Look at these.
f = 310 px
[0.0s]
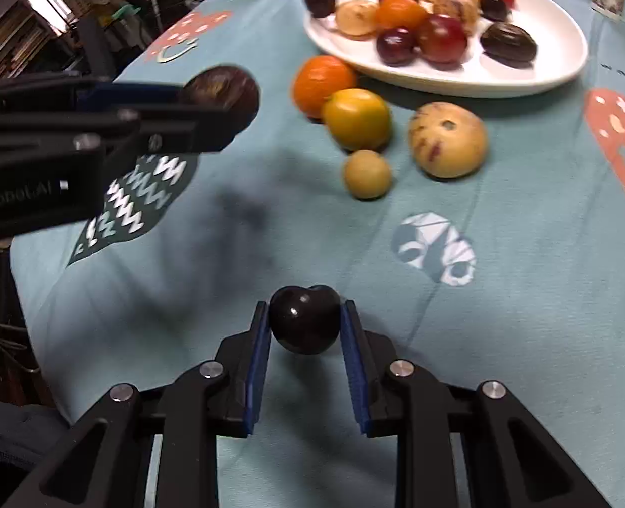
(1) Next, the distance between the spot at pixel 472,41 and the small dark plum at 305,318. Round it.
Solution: The distance of the spot at pixel 472,41 from the small dark plum at 305,318 is about 25 cm.
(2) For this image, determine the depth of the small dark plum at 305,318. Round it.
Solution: Relative to the camera, the small dark plum at 305,318 sits at a depth of 12 cm.
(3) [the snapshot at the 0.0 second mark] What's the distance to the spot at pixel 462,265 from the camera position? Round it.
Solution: The spot at pixel 462,265 is at a depth of 14 cm.
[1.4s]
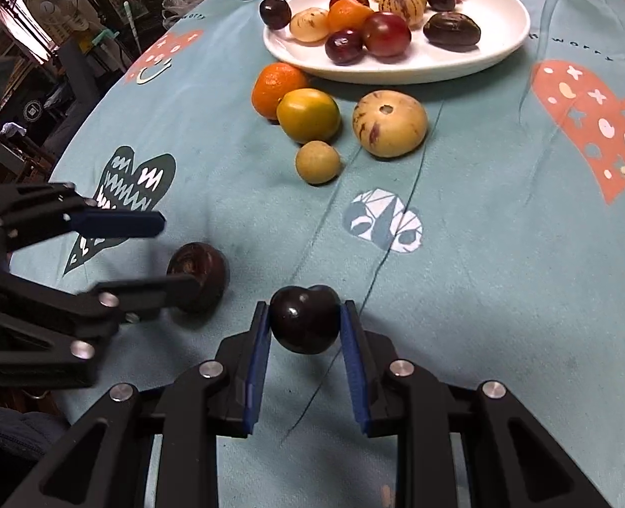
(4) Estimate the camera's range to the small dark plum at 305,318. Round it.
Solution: The depth of the small dark plum at 305,318 is 12 cm.
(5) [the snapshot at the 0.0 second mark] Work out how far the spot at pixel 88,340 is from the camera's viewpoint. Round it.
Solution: The spot at pixel 88,340 sits 19 cm from the camera.
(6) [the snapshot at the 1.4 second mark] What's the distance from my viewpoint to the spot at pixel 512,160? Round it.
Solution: Along the camera's viewing axis, the spot at pixel 512,160 is 15 cm out.
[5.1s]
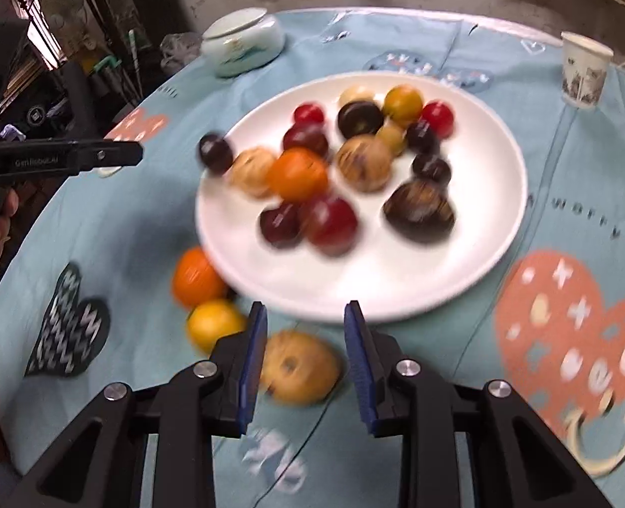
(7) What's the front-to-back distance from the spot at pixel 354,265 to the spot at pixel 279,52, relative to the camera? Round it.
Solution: Compared with the spot at pixel 354,265, the spot at pixel 279,52 is farther from the lens by 21 cm.
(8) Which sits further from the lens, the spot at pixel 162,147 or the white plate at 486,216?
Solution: For the white plate at 486,216 versus the spot at pixel 162,147, the deeper object is the spot at pixel 162,147.
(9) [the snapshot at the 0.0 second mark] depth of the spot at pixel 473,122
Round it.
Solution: Seen from the camera, the spot at pixel 473,122 lies at a depth of 14 cm.
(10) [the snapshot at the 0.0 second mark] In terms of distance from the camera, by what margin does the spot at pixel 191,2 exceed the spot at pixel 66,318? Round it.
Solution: The depth gap between the spot at pixel 66,318 and the farther spot at pixel 191,2 is 69 cm.
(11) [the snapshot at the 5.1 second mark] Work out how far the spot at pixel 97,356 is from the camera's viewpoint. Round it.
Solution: Looking through the camera, the spot at pixel 97,356 is about 21 cm away.
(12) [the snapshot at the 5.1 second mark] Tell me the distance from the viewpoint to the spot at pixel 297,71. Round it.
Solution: The spot at pixel 297,71 sits 36 cm from the camera.
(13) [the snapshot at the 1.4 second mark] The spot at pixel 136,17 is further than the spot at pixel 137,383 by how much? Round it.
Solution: Relative to the spot at pixel 137,383, the spot at pixel 136,17 is further back by 91 cm.
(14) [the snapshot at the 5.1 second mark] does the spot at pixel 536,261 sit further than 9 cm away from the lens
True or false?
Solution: True.
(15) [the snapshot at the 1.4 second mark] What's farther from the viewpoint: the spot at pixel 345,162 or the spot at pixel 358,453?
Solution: Of the two, the spot at pixel 345,162 and the spot at pixel 358,453, the farther is the spot at pixel 345,162.
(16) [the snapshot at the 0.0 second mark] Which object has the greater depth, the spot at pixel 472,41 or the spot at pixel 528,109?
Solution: Of the spot at pixel 472,41 and the spot at pixel 528,109, the more remote from the camera is the spot at pixel 472,41.
